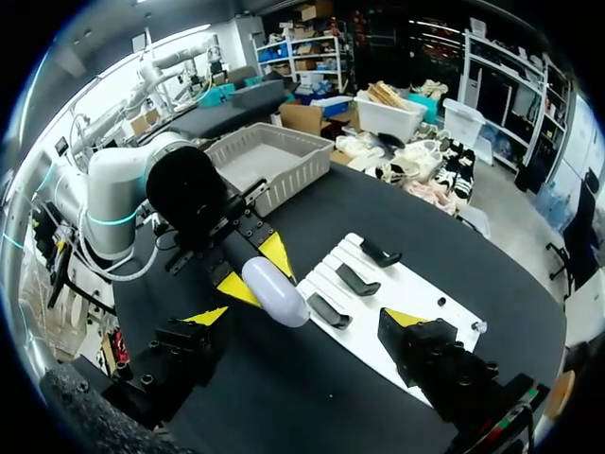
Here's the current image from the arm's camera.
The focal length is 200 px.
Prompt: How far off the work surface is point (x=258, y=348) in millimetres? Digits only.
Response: 0

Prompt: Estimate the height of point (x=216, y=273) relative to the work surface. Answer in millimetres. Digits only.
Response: 170

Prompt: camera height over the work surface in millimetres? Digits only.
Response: 293

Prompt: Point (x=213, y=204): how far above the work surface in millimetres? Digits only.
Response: 184

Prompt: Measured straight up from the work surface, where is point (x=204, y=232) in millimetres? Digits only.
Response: 171

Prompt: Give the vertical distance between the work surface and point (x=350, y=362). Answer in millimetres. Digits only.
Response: 0

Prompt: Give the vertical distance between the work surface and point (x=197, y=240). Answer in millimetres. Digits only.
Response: 172

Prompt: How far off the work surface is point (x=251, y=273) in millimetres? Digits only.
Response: 189

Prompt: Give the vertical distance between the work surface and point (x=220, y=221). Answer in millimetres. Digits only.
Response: 172

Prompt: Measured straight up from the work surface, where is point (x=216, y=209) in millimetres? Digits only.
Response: 180

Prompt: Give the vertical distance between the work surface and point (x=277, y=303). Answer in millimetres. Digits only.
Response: 187

